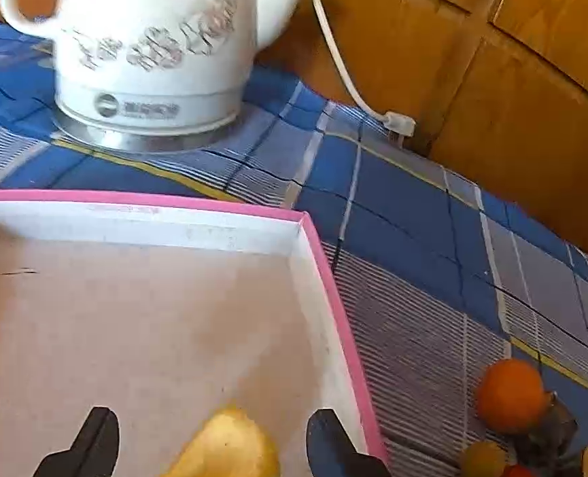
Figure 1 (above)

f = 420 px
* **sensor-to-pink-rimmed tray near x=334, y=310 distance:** 6.7 in
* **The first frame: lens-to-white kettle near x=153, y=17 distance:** 8.4 in
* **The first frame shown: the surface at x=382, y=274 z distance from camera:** 9.7 in
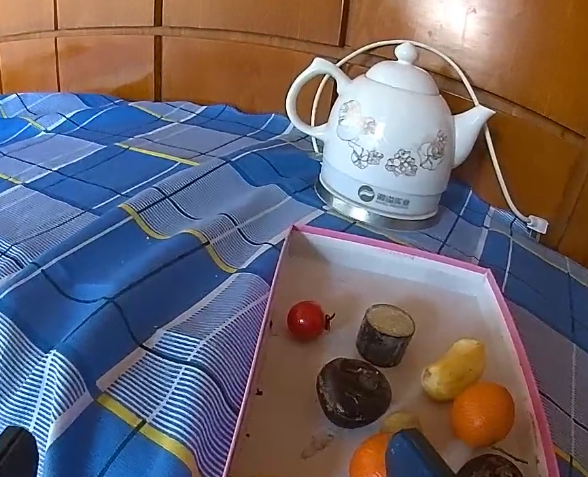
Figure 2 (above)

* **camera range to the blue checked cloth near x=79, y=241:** 12.3 in
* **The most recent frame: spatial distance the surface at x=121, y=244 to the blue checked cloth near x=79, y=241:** 1.4 in
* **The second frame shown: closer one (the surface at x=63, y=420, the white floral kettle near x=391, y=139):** The surface at x=63, y=420
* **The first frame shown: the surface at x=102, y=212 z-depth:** 7.1 in
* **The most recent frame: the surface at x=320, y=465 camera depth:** 7.6 in
